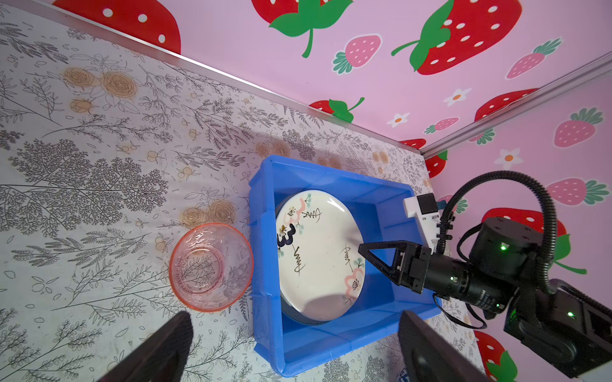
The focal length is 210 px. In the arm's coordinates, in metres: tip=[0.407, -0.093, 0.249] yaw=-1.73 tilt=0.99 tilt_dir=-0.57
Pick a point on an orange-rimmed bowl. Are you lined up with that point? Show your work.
Orange-rimmed bowl: pixel (211, 259)
Spot straight below the gripper: (217, 311)
Gap right in the picture ≈ 0.004 m
Gap up in the picture ≈ 0.059 m
Picture right, in the arm's axes = (cos(yaw), sin(yaw)) = (cos(-1.73), sin(-1.73)) = (-0.159, -0.987)
Picture up, in the arm's axes = (-sin(yaw), cos(yaw)) = (0.987, -0.159)
Move = gap right × picture right + gap up × picture up = 0.004 × (-0.159, -0.987) + 0.059 × (0.987, -0.159) = (0.058, -0.013) m
Target = tip + move = (0.407, -0.093) + (0.058, -0.013) = (0.465, -0.106) m
Distance to move = √(0.058² + (-0.013)²) = 0.059 m
Lined up (within 0.02 m)? 0.059 ≥ 0.02, so no
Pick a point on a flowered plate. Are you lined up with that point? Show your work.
Flowered plate: pixel (321, 264)
Spot straight below the gripper: (217, 311)
Gap right in the picture ≈ 0.179 m
Gap up in the picture ≈ 0.060 m
Picture right, in the arm's axes = (cos(yaw), sin(yaw)) = (cos(-1.73), sin(-1.73)) = (-0.159, -0.987)
Picture up, in the arm's axes = (-sin(yaw), cos(yaw)) = (0.987, -0.159)
Move = gap right × picture right + gap up × picture up = 0.179 × (-0.159, -0.987) + 0.060 × (0.987, -0.159) = (0.031, -0.186) m
Target = tip + move = (0.407, -0.093) + (0.031, -0.186) = (0.438, -0.279) m
Distance to move = √(0.031² + (-0.186)²) = 0.189 m
Lined up (within 0.02 m)? 0.189 ≥ 0.02, so no
